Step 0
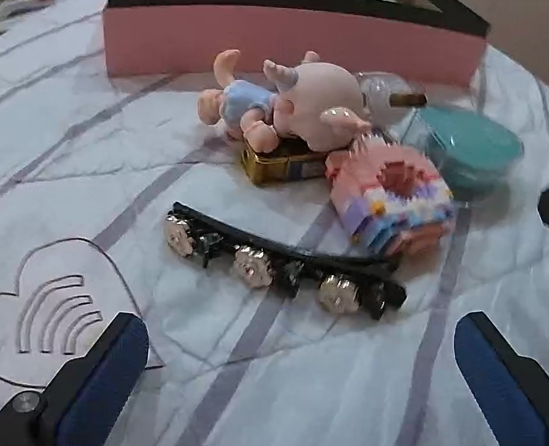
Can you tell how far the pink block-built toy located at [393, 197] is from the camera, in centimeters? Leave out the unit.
15.8
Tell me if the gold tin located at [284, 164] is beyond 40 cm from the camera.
No.
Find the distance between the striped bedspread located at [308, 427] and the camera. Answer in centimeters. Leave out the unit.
11.3
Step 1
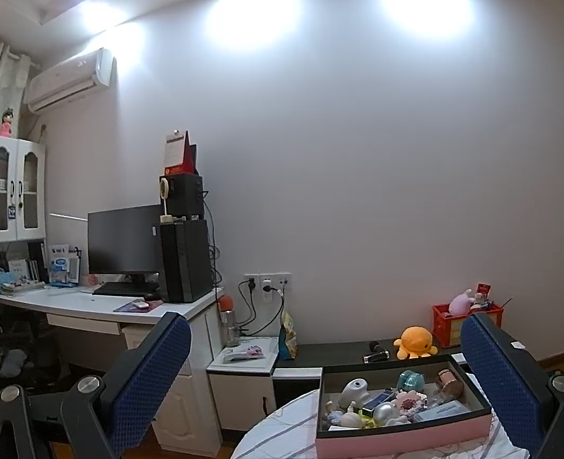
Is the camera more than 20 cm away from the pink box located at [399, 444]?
Yes.
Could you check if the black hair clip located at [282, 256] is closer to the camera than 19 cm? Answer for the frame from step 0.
Yes.
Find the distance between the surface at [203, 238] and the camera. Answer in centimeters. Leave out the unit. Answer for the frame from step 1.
160.1
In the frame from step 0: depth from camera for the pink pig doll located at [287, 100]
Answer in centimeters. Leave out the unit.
16.7
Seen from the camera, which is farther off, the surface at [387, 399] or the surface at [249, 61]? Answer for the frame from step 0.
surface at [249, 61]
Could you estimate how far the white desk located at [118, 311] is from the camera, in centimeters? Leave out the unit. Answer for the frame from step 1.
129.5
